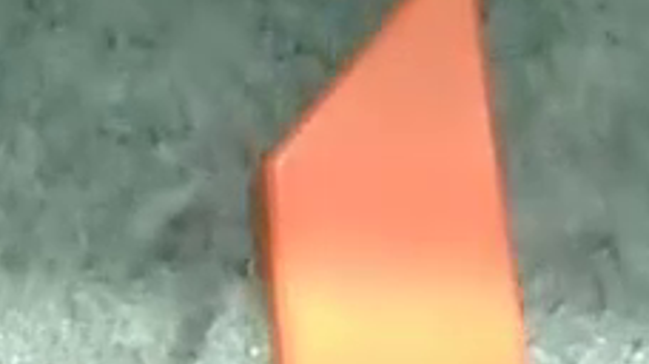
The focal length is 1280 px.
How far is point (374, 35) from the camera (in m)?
0.14
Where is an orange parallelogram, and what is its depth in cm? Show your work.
Pixel: (397, 285)
Edges: (270, 302), (516, 277)
Span in the image = √((516 - 270)² + (302 - 277)²) = 247 px
True span ≈ 2.6 cm
Depth = focal length · true span / span in the image = 1280 · 2.6 / 247 = 13.5 cm
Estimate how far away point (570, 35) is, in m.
0.15
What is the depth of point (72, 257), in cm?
14.3
